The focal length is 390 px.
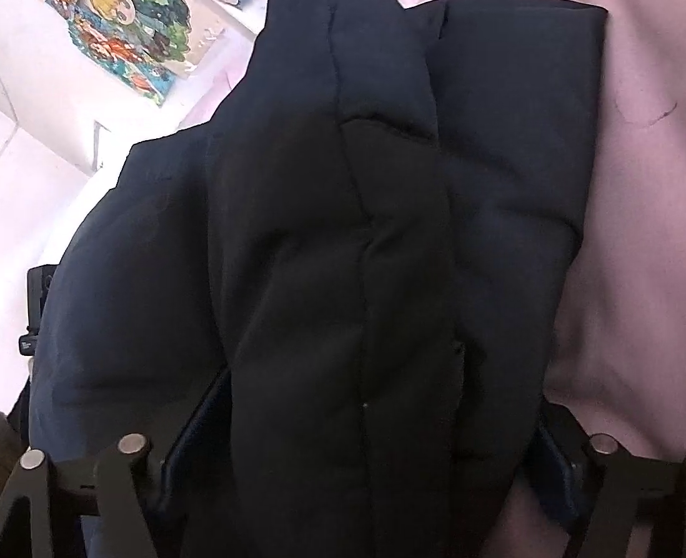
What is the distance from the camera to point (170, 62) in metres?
0.69

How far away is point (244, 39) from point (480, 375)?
68.1 centimetres

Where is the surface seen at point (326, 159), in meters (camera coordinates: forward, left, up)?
(0.072, 0.003, 0.023)

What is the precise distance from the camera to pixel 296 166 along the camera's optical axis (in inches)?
2.91

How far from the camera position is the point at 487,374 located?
0.07m

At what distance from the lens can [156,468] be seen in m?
0.07

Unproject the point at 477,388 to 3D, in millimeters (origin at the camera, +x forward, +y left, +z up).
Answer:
(74, -28, -23)

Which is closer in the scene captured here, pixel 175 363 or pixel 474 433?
pixel 474 433

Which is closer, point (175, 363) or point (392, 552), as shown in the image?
point (392, 552)

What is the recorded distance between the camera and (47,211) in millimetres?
1743

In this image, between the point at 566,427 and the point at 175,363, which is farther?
the point at 175,363

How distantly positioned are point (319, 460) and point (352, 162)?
5.8 cm

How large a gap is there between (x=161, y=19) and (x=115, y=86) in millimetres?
474

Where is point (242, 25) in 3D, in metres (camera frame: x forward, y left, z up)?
(0.524, 0.177, 0.419)

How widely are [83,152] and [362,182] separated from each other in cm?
212.4

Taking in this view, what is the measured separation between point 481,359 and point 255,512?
6.0cm

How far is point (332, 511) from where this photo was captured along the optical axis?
6.7cm

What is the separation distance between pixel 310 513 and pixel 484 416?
0.04 metres

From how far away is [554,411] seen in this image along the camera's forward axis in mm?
73

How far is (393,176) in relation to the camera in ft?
0.23

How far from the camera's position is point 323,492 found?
0.223 ft
